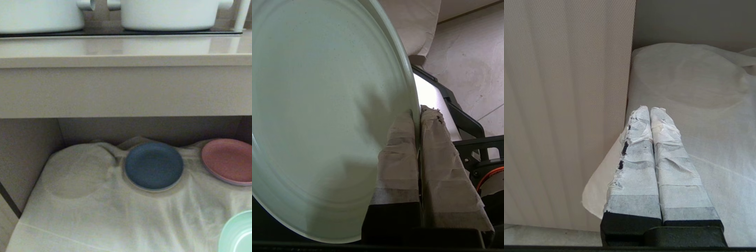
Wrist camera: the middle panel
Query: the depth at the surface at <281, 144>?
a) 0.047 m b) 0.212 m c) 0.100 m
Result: b) 0.212 m
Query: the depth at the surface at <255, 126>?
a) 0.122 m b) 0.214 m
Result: b) 0.214 m
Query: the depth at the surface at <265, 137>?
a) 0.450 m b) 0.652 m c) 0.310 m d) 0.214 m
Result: d) 0.214 m
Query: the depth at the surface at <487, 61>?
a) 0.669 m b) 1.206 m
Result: a) 0.669 m
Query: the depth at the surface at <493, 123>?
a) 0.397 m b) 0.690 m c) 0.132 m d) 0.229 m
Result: b) 0.690 m
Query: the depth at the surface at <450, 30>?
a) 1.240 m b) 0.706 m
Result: b) 0.706 m
